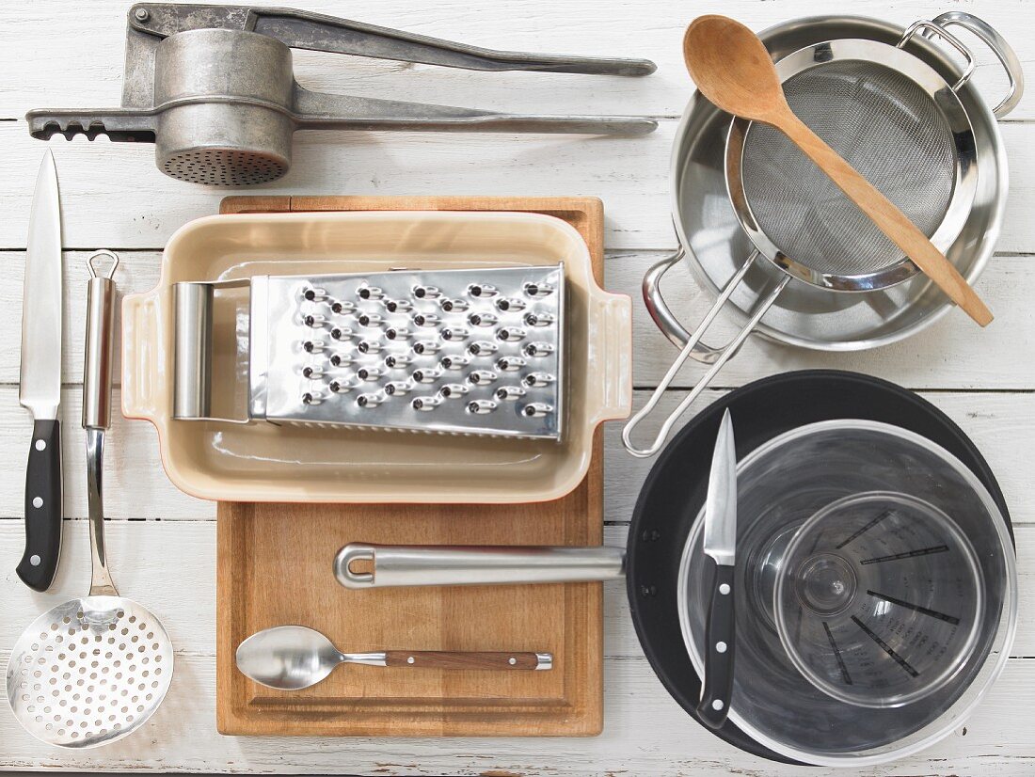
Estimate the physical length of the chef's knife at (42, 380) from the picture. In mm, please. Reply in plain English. Estimated 318 millimetres.
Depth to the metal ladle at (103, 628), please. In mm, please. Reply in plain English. It's about 861 millimetres away.
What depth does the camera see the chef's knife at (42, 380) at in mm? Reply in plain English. Approximately 853 millimetres.
